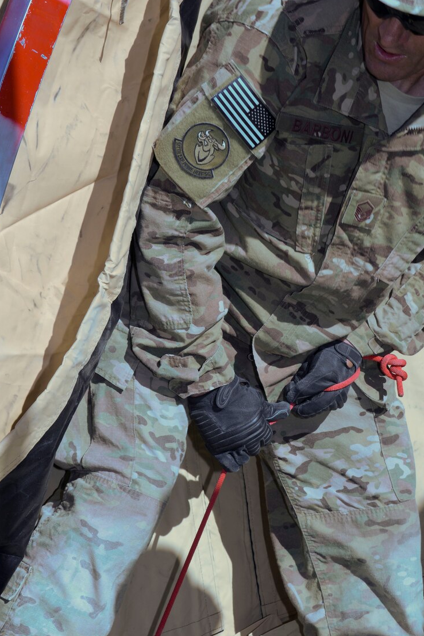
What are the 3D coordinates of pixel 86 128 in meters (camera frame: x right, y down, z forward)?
(-0.16, -0.24, 1.33)

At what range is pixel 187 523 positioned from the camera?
1.96 metres

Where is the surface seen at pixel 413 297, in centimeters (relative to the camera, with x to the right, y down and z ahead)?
(36, -4, 181)

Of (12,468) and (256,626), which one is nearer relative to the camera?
(12,468)

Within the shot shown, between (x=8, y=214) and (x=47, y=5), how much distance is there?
0.27 meters

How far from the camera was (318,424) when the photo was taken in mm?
1782

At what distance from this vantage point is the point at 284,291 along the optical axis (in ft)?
5.60

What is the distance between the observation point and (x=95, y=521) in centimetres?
160

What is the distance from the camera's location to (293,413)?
1.74m

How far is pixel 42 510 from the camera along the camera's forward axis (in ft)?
5.43

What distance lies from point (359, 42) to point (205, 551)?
103 centimetres

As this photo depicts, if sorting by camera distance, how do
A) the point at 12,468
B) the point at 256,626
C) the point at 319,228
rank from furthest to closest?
the point at 256,626 > the point at 319,228 > the point at 12,468

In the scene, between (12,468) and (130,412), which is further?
(130,412)

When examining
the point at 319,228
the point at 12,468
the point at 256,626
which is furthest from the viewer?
the point at 256,626

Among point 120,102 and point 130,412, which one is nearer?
point 120,102

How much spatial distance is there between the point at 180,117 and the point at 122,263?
23 centimetres

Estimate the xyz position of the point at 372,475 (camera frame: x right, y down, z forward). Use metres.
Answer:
(0.29, 0.28, 1.80)

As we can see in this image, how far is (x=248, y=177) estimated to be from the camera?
5.37 ft

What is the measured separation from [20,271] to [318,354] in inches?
23.4

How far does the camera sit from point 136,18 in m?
1.33

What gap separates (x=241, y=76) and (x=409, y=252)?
42 centimetres

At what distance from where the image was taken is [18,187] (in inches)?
50.1

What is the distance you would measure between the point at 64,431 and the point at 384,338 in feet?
2.03
